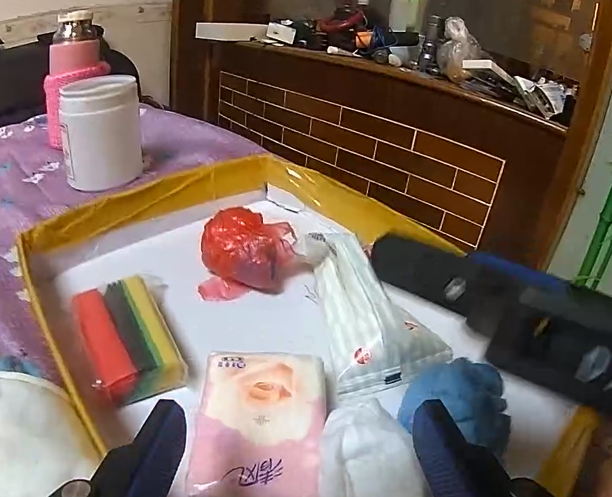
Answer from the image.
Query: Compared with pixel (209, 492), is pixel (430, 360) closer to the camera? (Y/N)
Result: N.
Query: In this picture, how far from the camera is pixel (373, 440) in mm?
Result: About 142 millimetres.
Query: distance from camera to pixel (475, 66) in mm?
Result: About 765 millimetres.
